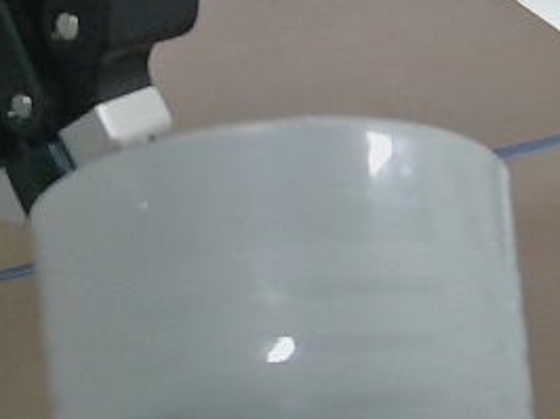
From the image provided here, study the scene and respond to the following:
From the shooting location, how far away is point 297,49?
2.503ft

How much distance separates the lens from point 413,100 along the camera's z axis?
2.382ft

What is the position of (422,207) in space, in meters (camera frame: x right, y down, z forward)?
(0.019, 0.000, 0.132)

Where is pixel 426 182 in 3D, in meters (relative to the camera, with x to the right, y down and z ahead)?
(0.020, -0.004, 0.134)

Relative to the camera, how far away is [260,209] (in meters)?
0.127

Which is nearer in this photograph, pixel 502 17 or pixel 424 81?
pixel 424 81

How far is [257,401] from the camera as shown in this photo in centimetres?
12.5

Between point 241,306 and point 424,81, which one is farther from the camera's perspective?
point 424,81

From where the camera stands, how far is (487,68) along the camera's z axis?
0.777 meters

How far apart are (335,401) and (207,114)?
562 millimetres

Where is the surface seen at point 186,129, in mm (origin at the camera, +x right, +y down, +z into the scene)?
(-64, -54, 660)

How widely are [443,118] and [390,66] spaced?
0.246ft

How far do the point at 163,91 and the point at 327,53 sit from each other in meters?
0.147

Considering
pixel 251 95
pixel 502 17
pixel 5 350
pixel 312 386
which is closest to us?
pixel 312 386

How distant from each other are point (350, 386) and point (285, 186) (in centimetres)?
2.6

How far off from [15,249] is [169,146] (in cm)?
44.0

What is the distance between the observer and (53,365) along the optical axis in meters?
0.143

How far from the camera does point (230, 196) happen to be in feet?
0.419

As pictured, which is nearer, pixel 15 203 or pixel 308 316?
pixel 308 316

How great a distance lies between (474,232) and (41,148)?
0.086 m

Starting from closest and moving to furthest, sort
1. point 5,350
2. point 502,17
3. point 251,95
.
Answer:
point 5,350 < point 251,95 < point 502,17

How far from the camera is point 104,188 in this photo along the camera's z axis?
0.440 ft

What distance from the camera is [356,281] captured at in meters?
0.127
